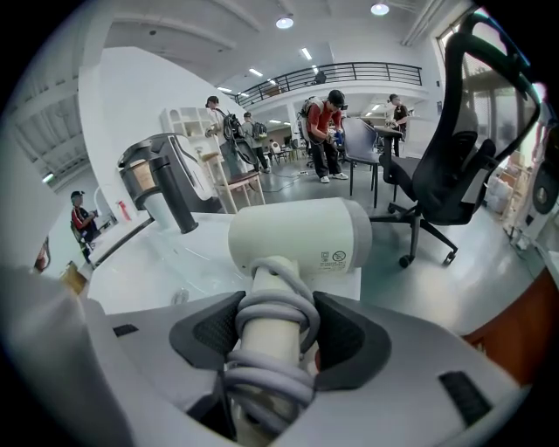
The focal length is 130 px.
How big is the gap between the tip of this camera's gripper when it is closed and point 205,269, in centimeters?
13.5

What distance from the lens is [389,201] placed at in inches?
43.25

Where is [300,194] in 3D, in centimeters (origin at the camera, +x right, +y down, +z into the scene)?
(27.1, -40.5, 169.6)

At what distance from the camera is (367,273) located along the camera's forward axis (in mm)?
593

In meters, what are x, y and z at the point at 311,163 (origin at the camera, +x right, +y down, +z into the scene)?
(0.861, -1.656, 3.310)

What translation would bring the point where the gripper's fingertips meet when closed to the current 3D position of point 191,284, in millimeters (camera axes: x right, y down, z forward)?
(-125, 37, 61)

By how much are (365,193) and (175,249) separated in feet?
5.606

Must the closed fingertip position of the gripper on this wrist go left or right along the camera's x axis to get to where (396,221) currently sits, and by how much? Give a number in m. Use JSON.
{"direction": "right", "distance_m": 0.715}

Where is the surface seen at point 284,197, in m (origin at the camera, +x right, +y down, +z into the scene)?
(0.063, -0.357, 1.699)

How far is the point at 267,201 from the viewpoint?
5.588 ft

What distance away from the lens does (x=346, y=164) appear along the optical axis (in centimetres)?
278.2

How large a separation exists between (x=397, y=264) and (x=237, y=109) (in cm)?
422.9

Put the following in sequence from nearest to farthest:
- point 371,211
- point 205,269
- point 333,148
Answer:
point 205,269, point 371,211, point 333,148

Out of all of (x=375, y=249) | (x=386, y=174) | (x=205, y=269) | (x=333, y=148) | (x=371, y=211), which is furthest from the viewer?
(x=333, y=148)

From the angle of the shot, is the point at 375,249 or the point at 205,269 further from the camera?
the point at 375,249

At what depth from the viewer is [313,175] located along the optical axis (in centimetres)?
234.2

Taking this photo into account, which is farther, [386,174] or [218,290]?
[386,174]

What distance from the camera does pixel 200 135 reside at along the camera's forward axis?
2.018 metres

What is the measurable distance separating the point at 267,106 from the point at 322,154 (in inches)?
168.68

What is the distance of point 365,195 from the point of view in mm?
1294

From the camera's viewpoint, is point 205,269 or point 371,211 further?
point 371,211

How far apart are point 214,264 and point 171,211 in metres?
0.178

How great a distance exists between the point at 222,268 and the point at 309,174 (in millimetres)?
2642

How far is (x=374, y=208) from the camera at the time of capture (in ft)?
3.489

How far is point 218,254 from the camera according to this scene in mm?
204

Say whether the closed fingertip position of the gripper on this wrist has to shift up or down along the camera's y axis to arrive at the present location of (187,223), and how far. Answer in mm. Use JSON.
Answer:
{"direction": "up", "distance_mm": 55}

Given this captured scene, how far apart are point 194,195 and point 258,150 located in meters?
2.497
